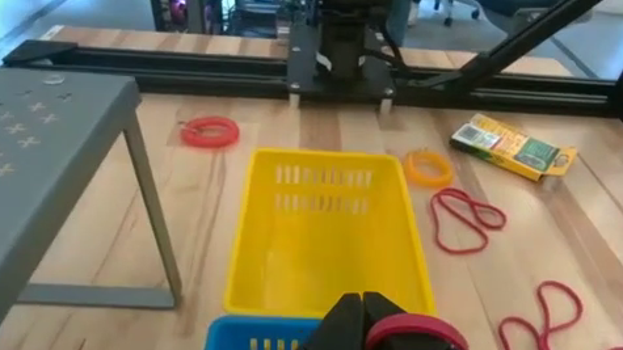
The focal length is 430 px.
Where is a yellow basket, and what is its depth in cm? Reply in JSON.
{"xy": [328, 241], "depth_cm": 34.0}
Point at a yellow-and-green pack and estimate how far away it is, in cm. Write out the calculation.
Location: (488, 139)
Endpoints: (459, 130), (566, 169)
Span in the image = √((566 - 459)² + (169 - 130)²) = 114 px
Physical span ≈ 11.3 cm
Distance = focal length × physical span / span in the image = 430 × 11.3 / 114 = 42.6 cm
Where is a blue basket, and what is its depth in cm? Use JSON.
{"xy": [252, 342], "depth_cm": 22.0}
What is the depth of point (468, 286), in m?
0.317
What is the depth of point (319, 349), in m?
0.073
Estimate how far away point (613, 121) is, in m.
0.530
